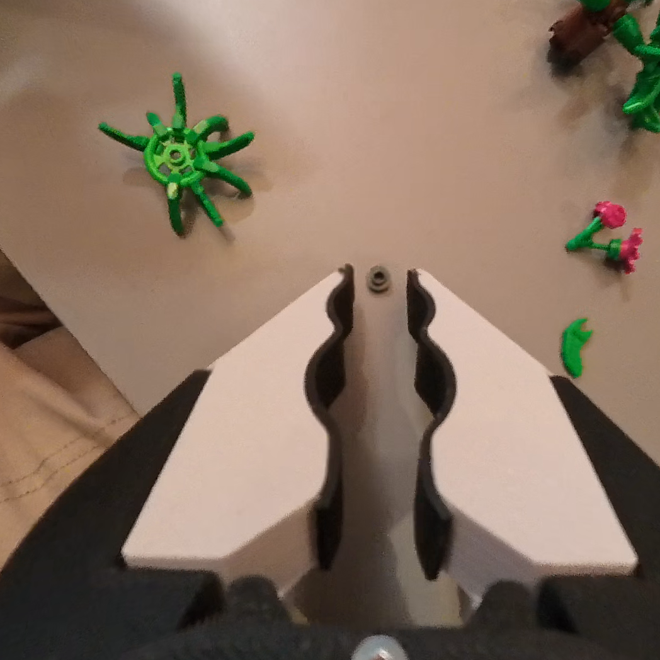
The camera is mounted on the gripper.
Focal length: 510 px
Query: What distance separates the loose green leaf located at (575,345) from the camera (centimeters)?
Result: about 15.7 centimeters
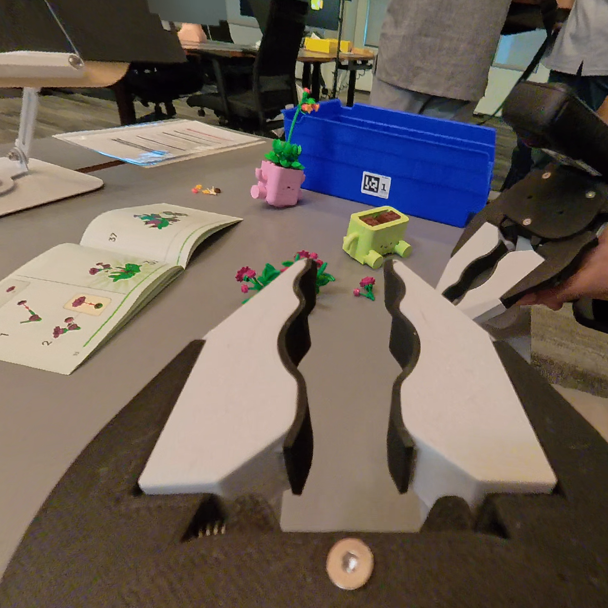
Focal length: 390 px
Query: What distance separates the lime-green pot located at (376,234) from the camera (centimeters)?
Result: about 38.6 centimeters
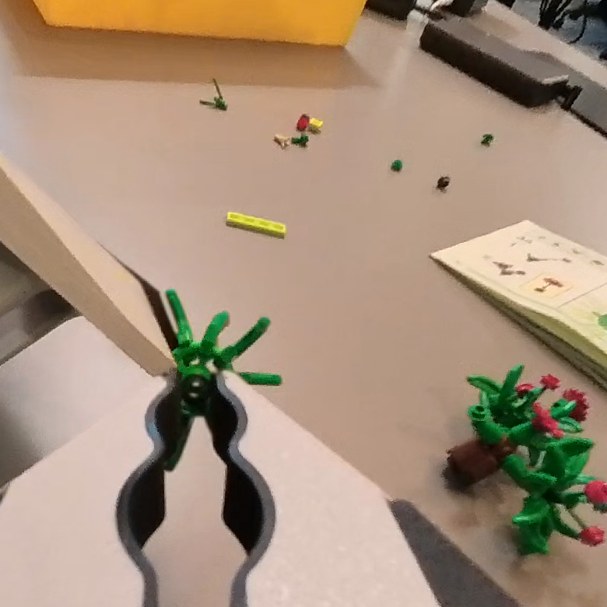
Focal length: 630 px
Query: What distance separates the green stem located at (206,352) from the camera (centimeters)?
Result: about 15.5 centimeters
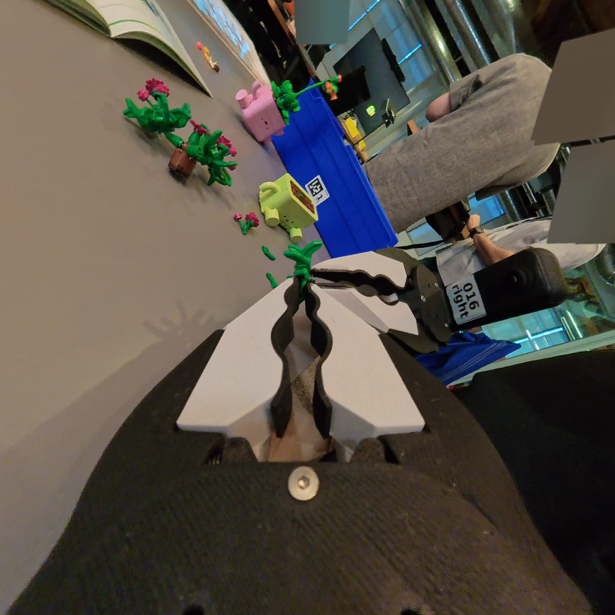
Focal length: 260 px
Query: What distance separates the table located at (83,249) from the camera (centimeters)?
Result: about 12.2 centimeters
